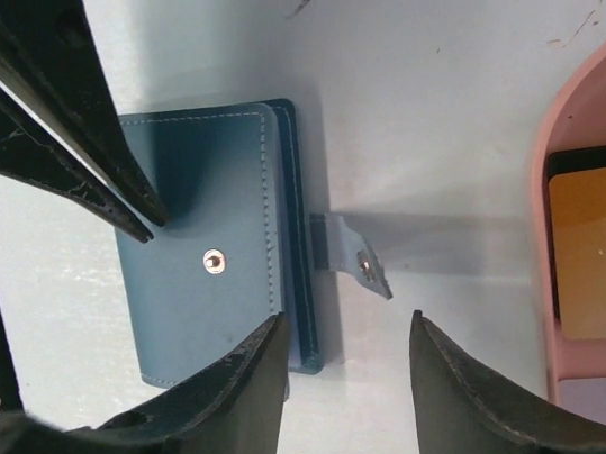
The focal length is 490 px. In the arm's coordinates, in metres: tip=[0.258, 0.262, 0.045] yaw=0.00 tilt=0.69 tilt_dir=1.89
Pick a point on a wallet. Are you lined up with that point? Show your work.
Wallet: pixel (220, 270)
Going straight down, the gripper lands at: (371, 293)
Offset right in the picture ≈ -0.050 m
Offset up in the picture ≈ 0.010 m
Picture right, in the arm's axes = (cos(yaw), sin(yaw)) = (cos(0.00), sin(0.00)) = (1.000, 0.000)
Picture up, in the arm's axes = (-sin(yaw), cos(yaw)) = (0.000, 1.000)
Move = offset right × picture right + offset up × picture up = -0.050 × (1.000, 0.000) + 0.010 × (0.000, 1.000) = (-0.050, 0.010) m
Goal = tip + move = (0.258, 0.262) + (-0.050, 0.010) = (0.208, 0.272) m
Distance to move = √((-0.050)² + 0.010²) = 0.051 m
Lined up (within 0.02 m)? 0.051 ≥ 0.02, so no
